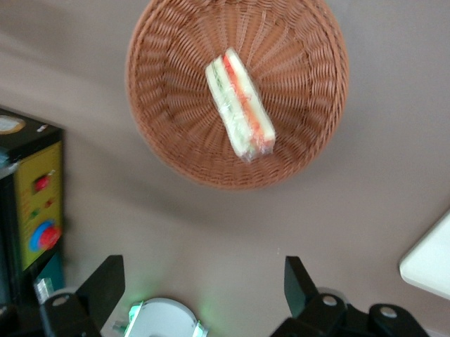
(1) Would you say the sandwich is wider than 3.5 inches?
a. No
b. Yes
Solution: a
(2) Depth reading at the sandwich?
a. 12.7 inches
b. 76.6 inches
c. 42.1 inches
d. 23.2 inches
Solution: a
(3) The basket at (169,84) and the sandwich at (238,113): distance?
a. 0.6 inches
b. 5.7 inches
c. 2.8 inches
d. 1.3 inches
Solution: b
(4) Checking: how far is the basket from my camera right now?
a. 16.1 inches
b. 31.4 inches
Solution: a
